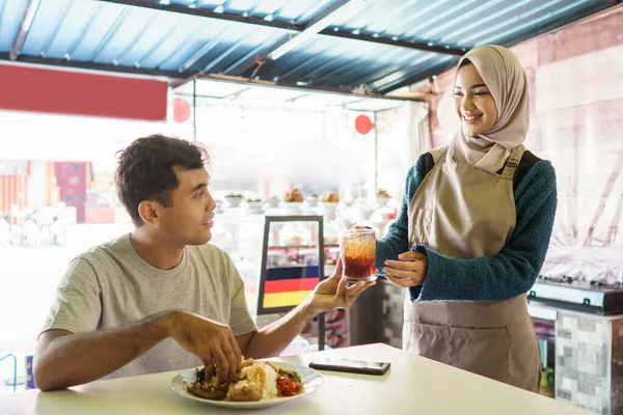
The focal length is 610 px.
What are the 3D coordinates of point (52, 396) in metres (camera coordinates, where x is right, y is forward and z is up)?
(-0.58, 1.38, -0.43)

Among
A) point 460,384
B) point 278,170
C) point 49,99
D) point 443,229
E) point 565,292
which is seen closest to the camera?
point 460,384

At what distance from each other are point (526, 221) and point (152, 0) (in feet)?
9.34

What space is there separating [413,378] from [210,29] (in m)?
3.49

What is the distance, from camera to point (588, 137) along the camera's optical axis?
4.18 meters

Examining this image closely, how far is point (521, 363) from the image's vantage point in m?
2.10

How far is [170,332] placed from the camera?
1.39m

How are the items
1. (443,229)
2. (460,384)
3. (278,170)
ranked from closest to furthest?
(460,384), (443,229), (278,170)

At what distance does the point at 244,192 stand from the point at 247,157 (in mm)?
363

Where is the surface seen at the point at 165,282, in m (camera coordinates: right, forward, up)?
(-0.43, 1.81, -0.22)

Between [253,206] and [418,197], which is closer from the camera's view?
[418,197]

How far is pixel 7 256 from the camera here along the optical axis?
4547mm

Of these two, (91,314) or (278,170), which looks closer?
(91,314)

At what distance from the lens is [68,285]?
162cm

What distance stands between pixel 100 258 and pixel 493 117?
1425mm

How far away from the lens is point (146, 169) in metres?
1.84

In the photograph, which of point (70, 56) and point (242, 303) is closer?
point (242, 303)

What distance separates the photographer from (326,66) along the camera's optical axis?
5.46m

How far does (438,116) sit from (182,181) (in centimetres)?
426

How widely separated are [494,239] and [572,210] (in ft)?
8.17

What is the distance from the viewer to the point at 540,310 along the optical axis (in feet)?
12.5

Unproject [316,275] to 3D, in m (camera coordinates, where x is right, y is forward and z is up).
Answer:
(0.03, 4.37, -0.49)

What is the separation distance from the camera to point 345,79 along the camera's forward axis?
19.3ft
